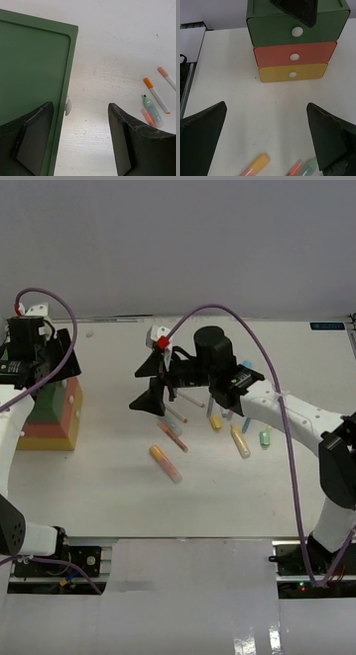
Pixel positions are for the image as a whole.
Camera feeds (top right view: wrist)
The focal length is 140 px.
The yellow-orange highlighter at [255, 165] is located 9.1 inches from the end effector's fingertips.
